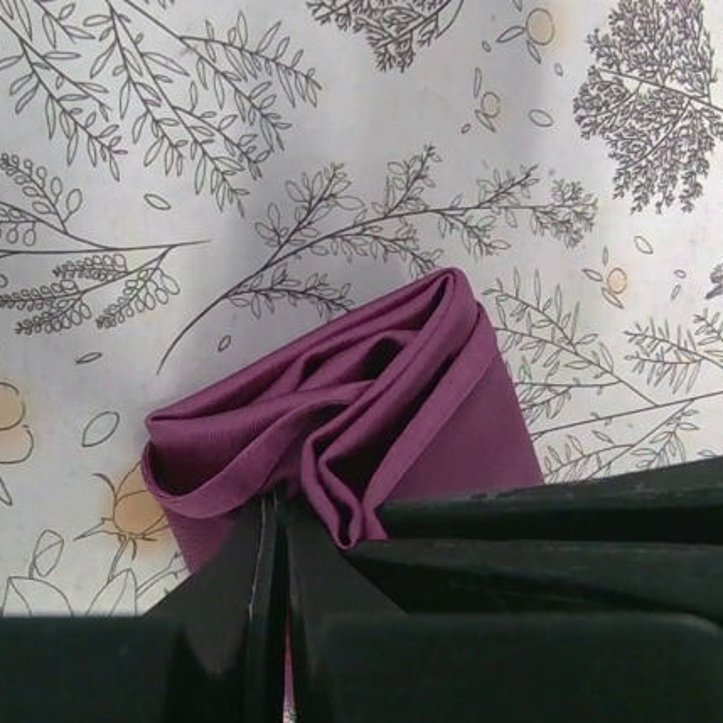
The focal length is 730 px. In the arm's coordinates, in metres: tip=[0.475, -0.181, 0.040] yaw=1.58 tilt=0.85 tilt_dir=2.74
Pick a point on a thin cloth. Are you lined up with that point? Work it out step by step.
Thin cloth: at (366, 420)
Going straight down, the gripper lands at: (282, 503)
Offset right in the image ≈ 0.014 m
Offset up in the image ≈ 0.018 m
Image right, in the arm's axes = (cos(yaw), sin(yaw)) = (cos(1.58), sin(1.58)) = (-0.009, 1.000)
Image up, in the arm's axes = (-sin(yaw), cos(yaw)) = (-1.000, -0.009)
Move = offset right × image right + offset up × image up = 0.014 × (-0.009, 1.000) + 0.018 × (-1.000, -0.009) = (-0.018, 0.014) m
Target = tip + move = (0.475, -0.181) + (-0.018, 0.014) = (0.457, -0.167) m
Length of the move = √((-0.018)² + 0.014²) = 0.023 m
Lined up (within 0.02 m)? 0.023 ≥ 0.02, so no
